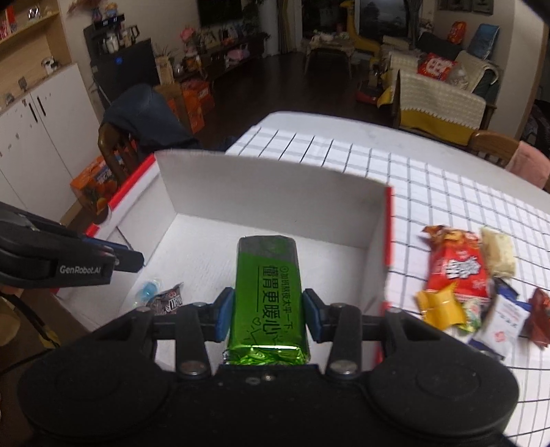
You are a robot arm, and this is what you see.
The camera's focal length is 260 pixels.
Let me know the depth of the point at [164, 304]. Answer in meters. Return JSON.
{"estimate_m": 0.239}
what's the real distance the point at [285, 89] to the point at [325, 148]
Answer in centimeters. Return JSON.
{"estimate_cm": 247.1}
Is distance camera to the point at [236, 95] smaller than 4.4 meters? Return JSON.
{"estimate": true}
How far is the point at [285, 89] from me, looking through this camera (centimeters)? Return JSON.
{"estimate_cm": 247.9}
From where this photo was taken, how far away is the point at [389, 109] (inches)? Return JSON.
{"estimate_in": 81.1}
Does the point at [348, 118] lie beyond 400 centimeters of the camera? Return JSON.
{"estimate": false}
